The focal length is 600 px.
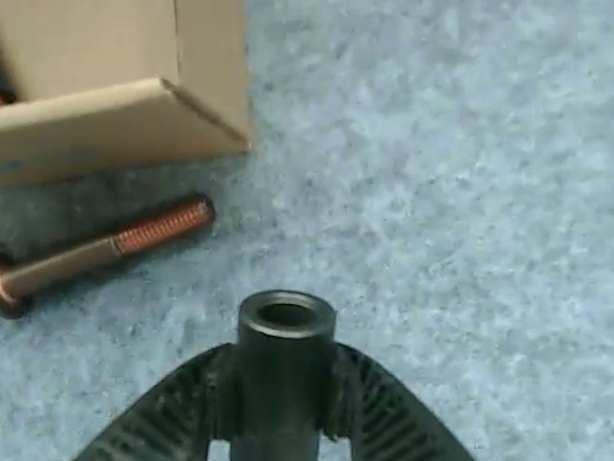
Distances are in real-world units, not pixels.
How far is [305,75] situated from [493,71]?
0.169 ft

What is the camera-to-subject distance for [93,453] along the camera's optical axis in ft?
0.281

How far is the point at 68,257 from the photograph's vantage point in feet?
0.573

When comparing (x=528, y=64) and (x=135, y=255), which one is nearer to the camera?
(x=528, y=64)

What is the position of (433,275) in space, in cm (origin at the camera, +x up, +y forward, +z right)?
(-1.2, 15.9, 3.4)

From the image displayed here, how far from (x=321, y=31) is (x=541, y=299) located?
0.095m

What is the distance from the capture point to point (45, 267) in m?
0.175

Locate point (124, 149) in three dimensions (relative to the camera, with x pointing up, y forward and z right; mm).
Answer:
(21, 161, -48)

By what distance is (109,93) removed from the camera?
0.419ft

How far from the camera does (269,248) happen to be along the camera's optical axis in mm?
171

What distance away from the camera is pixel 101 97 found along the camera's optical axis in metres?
0.128

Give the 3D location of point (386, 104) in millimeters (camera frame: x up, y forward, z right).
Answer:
(35, 166, 22)

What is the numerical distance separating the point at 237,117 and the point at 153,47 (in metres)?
0.042

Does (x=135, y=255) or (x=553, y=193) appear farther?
(x=135, y=255)

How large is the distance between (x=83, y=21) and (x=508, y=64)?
12.8 centimetres

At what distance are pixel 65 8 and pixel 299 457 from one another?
0.156 metres

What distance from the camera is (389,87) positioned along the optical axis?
167 millimetres

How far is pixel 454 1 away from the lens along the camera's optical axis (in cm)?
16.5

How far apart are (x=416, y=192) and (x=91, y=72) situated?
0.106 m

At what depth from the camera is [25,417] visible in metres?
0.185
